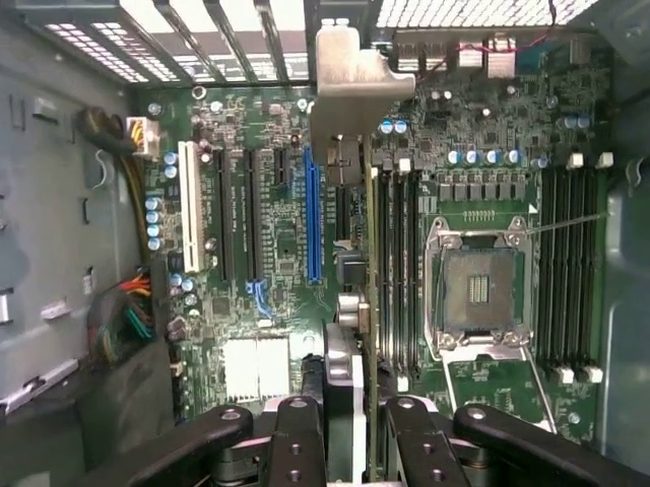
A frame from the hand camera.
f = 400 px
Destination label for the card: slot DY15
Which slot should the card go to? The card should go to slot DY15.
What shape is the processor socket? Roughly square
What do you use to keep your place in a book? A bookmark
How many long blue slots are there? There is one long blue slot.
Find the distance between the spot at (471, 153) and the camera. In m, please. 0.266
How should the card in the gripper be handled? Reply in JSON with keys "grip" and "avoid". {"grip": "hold it gently by its edges or bracket", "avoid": "touching the contacts or bending the board"}
